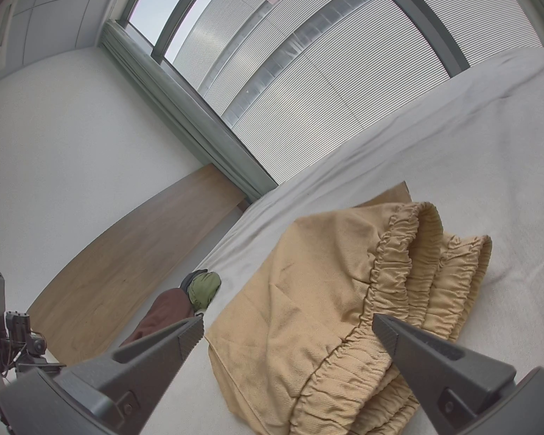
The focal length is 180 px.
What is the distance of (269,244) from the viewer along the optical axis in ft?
1.385

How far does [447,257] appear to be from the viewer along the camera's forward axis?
0.090 m

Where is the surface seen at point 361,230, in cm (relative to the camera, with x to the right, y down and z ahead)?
(7.1, 1.0, 13.4)

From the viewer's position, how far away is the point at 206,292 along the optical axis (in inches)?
16.16

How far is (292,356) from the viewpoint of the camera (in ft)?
0.315

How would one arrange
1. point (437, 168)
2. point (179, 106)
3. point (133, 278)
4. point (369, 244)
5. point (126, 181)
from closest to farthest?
1. point (369, 244)
2. point (437, 168)
3. point (133, 278)
4. point (126, 181)
5. point (179, 106)

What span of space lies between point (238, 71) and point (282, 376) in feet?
4.849

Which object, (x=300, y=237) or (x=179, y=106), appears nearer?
(x=300, y=237)

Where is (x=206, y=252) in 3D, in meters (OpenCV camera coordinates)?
(-0.393, 0.208, 1.054)

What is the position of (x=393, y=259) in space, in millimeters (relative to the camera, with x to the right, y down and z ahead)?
(75, 26, 97)

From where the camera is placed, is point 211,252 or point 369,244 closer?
point 369,244

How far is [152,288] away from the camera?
77.1 centimetres

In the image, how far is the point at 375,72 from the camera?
0.755 m

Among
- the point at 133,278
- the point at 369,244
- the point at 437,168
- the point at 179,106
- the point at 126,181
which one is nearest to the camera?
the point at 369,244

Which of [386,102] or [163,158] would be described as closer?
[386,102]

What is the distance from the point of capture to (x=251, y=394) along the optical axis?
0.313 feet

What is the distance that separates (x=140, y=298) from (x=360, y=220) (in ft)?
3.208

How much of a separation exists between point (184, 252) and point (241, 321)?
0.915m

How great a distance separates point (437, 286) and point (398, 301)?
0.029 m

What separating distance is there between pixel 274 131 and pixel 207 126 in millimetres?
476

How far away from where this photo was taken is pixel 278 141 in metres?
1.210

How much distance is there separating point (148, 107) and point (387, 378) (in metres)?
1.954

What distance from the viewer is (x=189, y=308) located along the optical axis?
418mm
